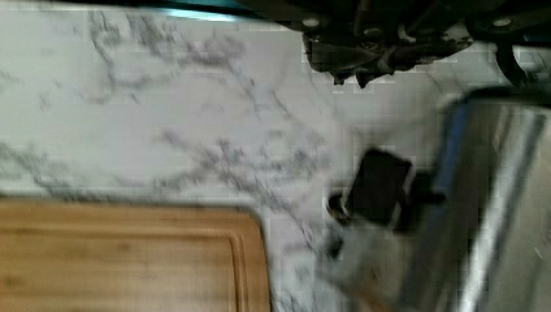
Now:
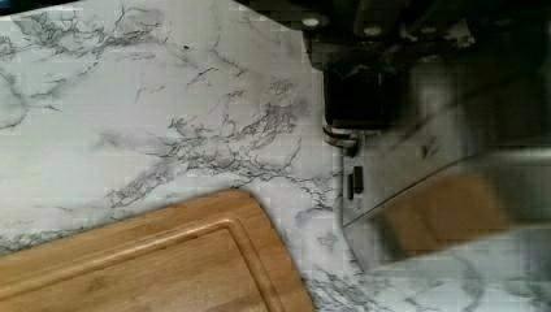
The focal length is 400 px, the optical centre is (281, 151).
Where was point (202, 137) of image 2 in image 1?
[238, 159]
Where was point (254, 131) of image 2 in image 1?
[279, 169]
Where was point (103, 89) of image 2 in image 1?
[177, 94]
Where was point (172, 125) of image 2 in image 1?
[218, 142]
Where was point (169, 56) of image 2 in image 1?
[236, 85]
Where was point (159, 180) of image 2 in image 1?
[194, 181]
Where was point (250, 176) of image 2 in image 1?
[263, 202]
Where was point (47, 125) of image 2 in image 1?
[127, 110]
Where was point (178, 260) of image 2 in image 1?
[187, 251]
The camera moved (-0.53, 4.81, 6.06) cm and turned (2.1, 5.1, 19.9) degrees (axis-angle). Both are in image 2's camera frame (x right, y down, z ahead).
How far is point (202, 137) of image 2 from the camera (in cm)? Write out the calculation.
Same point in image 1: (238, 159)
Lens distortion: small
Corrected for the turn = (238, 159) rotated by (-2.1, -5.1, -19.9) degrees = (210, 194)
Disparity in y = 194 - 137 = 57 px
Pixels from centre = 194 - 151 = 43 px
Depth = (focal length · move down - pixels from centre · move ahead) / disparity = (400 · 4.81 - 43 · 6.06) / 57 = (1924 - 260.58) / 57 = 1663.42 / 57 = 29.2 cm
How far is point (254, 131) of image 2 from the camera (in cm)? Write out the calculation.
Same point in image 1: (279, 169)
Lens distortion: small
Corrected for the turn = (279, 169) rotated by (-2.1, -5.1, -19.9) degrees = (253, 189)
Disparity in y = 189 - 131 = 58 px
Pixels from centre = 189 - 151 = 38 px
Depth = (focal length · move down - pixels from centre · move ahead) / disparity = (400 · 4.81 - 38 · 6.06) / 58 = (1924 - 230.28) / 58 = 1693.72 / 58 = 29.2 cm
